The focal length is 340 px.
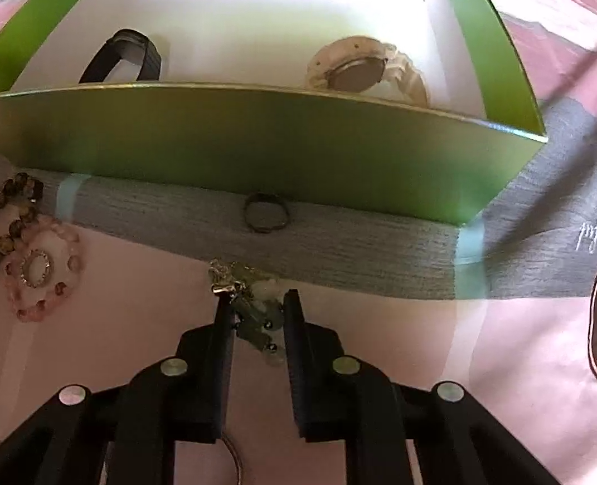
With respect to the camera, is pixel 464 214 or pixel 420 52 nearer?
pixel 464 214

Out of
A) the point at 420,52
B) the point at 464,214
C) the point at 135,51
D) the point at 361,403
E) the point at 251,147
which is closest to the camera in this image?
the point at 361,403

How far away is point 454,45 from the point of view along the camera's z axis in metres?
0.17

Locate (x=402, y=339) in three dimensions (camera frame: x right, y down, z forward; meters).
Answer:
(0.045, 0.042, 0.138)

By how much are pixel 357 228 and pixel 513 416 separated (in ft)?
0.40

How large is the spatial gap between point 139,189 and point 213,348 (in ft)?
0.36

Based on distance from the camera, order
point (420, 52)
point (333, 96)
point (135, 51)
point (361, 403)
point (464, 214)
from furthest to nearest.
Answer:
point (420, 52), point (135, 51), point (464, 214), point (333, 96), point (361, 403)

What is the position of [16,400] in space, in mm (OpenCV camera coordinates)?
(-141, 87, 119)

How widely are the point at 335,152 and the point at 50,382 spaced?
166 mm

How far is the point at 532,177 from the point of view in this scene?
167 millimetres

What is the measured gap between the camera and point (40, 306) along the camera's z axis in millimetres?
137

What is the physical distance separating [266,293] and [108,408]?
0.08 metres

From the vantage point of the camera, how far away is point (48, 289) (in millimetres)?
140

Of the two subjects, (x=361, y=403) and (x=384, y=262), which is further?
(x=384, y=262)

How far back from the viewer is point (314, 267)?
149 millimetres

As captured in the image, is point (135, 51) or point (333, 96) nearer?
point (333, 96)

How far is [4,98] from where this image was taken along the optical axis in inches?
3.80

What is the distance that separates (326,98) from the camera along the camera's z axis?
9.2 centimetres

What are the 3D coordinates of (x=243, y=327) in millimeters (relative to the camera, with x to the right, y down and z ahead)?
(-20, 32, 125)

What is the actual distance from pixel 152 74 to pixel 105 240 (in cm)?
9.7

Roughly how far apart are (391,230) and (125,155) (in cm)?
12.6

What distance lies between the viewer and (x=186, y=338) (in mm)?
88

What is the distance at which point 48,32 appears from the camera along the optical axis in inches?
6.18
